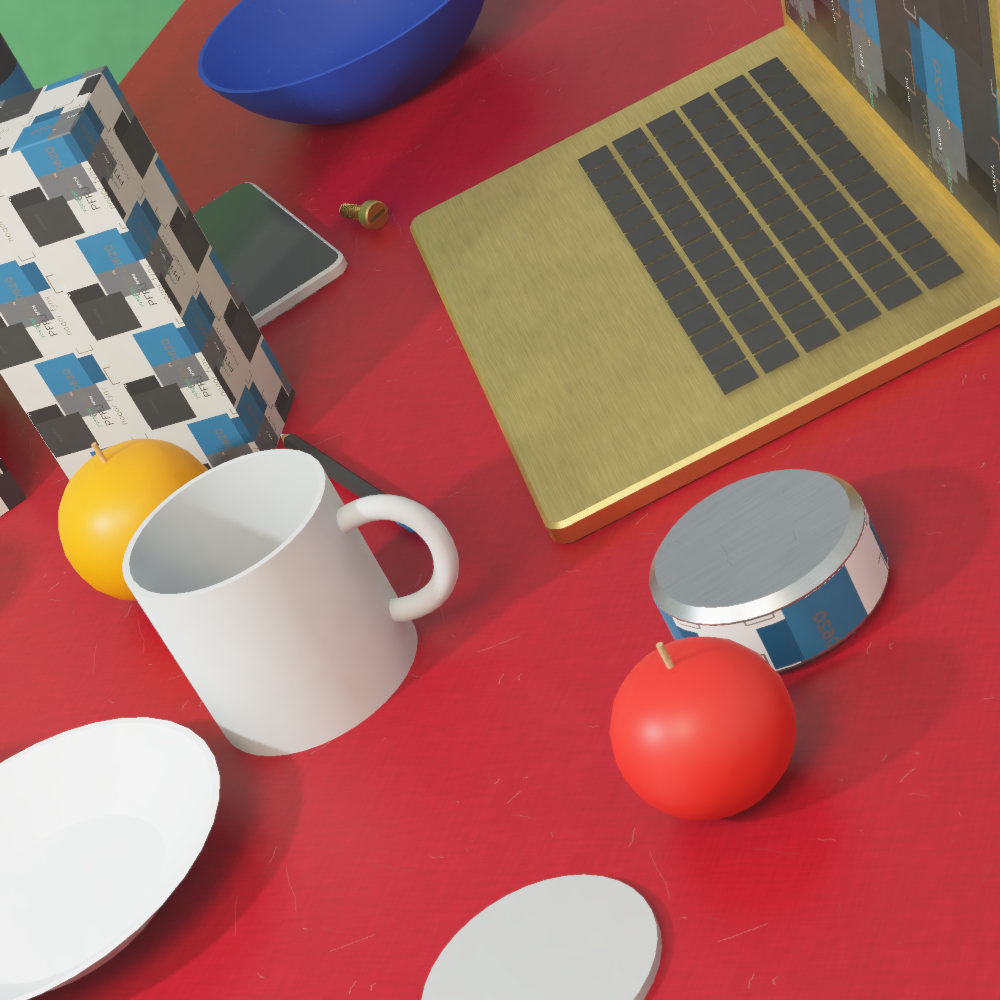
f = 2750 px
pixel column 344, row 698 vs pixel column 221, row 252 nearer camera	pixel column 344, row 698
foreground pick, pixel column 822, row 51 vs the mug @ column 288, row 612	the mug @ column 288, row 612
the mug @ column 288, row 612 distance from the box @ column 119, row 291	0.24 m
the box @ column 119, row 291 camera range	1.23 m
